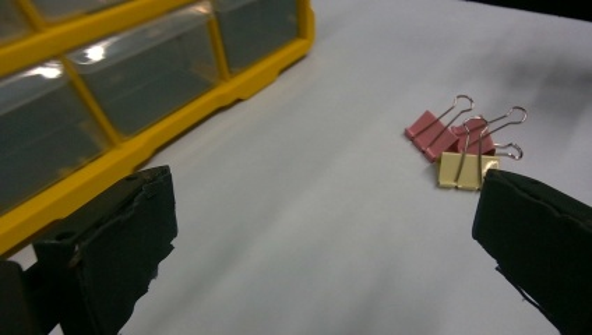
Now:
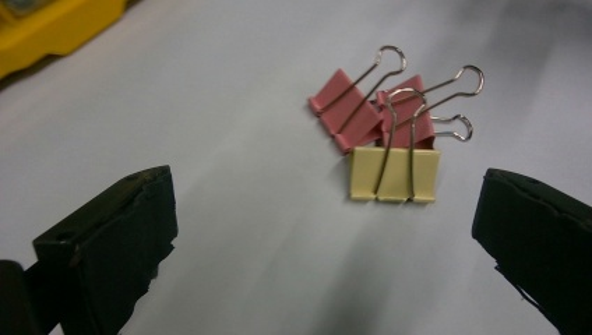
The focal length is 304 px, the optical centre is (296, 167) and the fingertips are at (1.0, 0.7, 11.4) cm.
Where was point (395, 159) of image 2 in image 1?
[469, 161]
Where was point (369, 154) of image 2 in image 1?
[451, 156]
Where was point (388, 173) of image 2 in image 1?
[465, 169]
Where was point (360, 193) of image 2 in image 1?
[446, 181]
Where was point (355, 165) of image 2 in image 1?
[441, 163]
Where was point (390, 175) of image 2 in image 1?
[466, 170]
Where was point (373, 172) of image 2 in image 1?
[454, 168]
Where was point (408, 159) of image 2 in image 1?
[478, 161]
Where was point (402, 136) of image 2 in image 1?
[473, 149]
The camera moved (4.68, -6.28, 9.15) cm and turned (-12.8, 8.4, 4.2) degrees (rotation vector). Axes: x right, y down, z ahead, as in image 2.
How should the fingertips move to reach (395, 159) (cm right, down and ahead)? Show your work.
Same point in image 1: (469, 161)
Lens distortion: small
With the camera's turn undone = (469, 161) rotated by (12.8, -8.4, -4.2) degrees = (415, 84)
Disparity in y = 84 - 159 = -75 px
Pixels from centre = 84 - 167 = -83 px
Depth = (focal length × move down - pixels from centre × move ahead) / disparity = (304 × (-6.28) - (-83) × 9.15) / (-75) = (-1909.12 - (-759.45)) / (-75) = -1149.67 / (-75) = 15.3 cm
Right of the camera = (x - centre x) × depth / focal length = (395 - 296) × 15.3 / 304 = 5.0 cm
Down from the camera = (y - centre y) × depth / focal length = (159 - 167) × 15.3 / 304 = -0.4 cm
From the fingertips = (right, down, depth) - fingertips = (5.0, -0.4, 15.3) - (1.0, 0.7, 11.4) = (4.0, -1.1, 3.9) cm
If I closed now, would that point be between the fingertips? no
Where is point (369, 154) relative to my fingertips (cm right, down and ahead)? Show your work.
Same point in image 1: (451, 156)
Lens distortion: small
With the camera's turn undone = (451, 156) rotated by (12.8, -8.4, -4.2) degrees = (399, 79)
Disparity in y = 79 - 154 = -75 px
Pixels from centre = 79 - 167 = -88 px
Depth = (focal length × move down - pixels from centre × move ahead) / disparity = (304 × (-6.28) - (-88) × 9.15) / (-75) = (-1909.12 - (-805.2)) / (-75) = -1103.92 / (-75) = 14.7 cm
Right of the camera = (x - centre x) × depth / focal length = (369 - 296) × 14.7 / 304 = 3.5 cm
Down from the camera = (y - centre y) × depth / focal length = (154 - 167) × 14.7 / 304 = -0.6 cm
From the fingertips = (right, down, depth) - fingertips = (3.5, -0.6, 14.7) - (1.0, 0.7, 11.4) = (2.5, -1.3, 3.3) cm
If I closed now, would that point be between the fingertips? no
